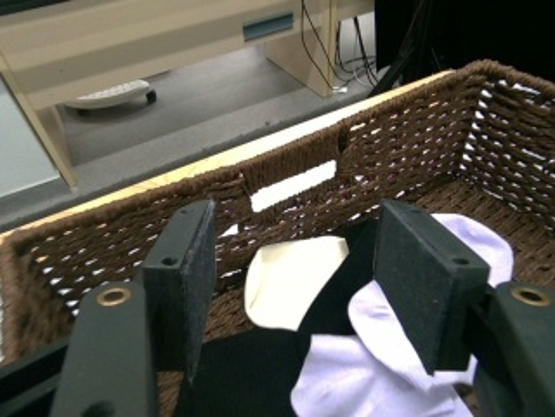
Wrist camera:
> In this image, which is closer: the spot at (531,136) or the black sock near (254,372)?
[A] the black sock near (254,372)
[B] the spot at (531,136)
A
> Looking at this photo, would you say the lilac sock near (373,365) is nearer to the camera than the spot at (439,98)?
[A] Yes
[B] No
A
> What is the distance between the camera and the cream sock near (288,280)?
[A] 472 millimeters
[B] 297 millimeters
B
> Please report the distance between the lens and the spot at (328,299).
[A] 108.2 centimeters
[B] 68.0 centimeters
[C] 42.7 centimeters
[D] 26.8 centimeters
D
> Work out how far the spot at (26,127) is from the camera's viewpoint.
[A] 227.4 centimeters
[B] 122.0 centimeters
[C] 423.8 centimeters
B
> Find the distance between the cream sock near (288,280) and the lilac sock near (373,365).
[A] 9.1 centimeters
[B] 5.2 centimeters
A
